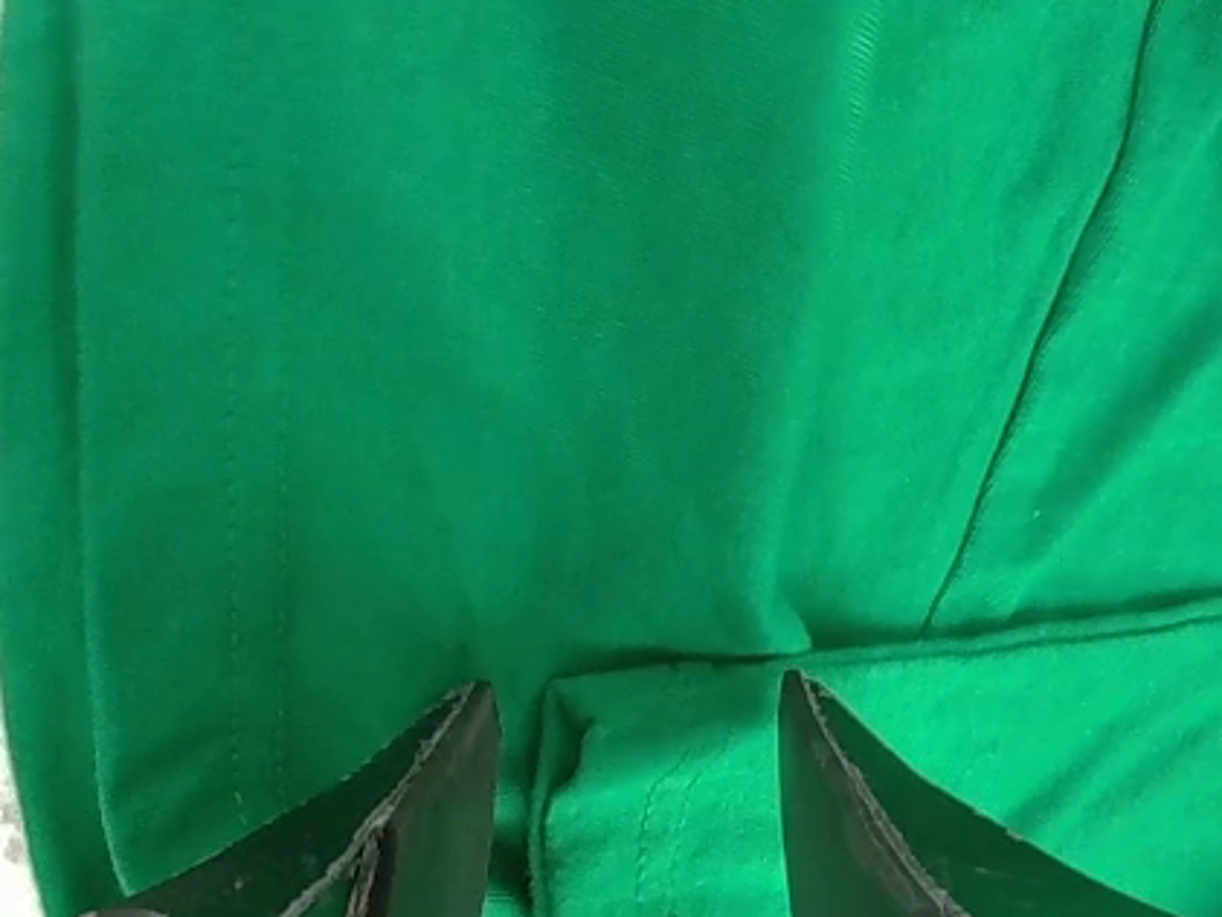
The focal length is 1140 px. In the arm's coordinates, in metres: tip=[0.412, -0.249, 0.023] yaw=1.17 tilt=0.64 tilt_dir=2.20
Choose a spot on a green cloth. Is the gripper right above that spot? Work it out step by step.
Green cloth: at (985, 297)
Where the gripper would land: (625, 706)
Error right in the picture ≈ 0.054 m
Error up in the picture ≈ 0.051 m
Picture right, in the arm's axes = (cos(yaw), sin(yaw)) = (cos(1.17), sin(1.17)) = (0.390, 0.921)
Picture up, in the arm's axes = (-sin(yaw), cos(yaw)) = (-0.921, 0.390)
Move = error right × picture right + error up × picture up = 0.054 × (0.390, 0.921) + 0.051 × (-0.921, 0.390) = (-0.026, 0.070) m
Goal = tip + move = (0.412, -0.249) + (-0.026, 0.070) = (0.386, -0.179) m
Length of the move = √((-0.026)² + 0.070²) = 0.075 m
Lined up (within 0.02 m)? 0.075 ≥ 0.02, so no
